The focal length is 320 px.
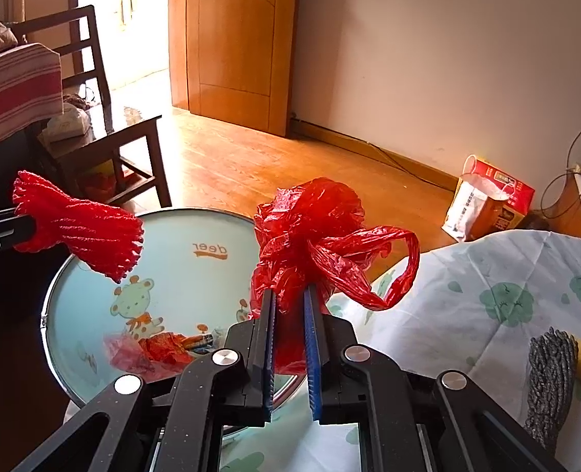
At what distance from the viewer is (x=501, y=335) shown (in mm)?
198

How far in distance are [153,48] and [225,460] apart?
373.6 cm

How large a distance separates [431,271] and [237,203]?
1.133m

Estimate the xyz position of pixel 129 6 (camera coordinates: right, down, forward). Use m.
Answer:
(-1.664, -2.333, 2.299)

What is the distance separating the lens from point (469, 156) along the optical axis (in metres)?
1.380

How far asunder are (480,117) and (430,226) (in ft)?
2.022

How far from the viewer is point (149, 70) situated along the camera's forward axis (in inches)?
116.05

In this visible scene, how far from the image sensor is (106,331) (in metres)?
0.279

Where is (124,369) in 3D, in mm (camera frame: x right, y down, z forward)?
(-164, 135, 264)

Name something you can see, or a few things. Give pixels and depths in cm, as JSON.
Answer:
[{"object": "basin", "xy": [178, 282], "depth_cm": 35.0}, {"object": "red bag", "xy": [310, 240], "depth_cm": 12.5}]

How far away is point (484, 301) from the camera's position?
22.1cm

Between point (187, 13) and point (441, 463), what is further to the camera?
point (187, 13)

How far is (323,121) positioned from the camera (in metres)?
1.747

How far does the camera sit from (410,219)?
1332 mm

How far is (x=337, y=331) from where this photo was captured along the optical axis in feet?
0.298

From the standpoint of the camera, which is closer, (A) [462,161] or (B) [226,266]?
(B) [226,266]

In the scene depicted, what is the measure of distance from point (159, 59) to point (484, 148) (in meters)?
3.347

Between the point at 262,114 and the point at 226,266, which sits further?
the point at 262,114
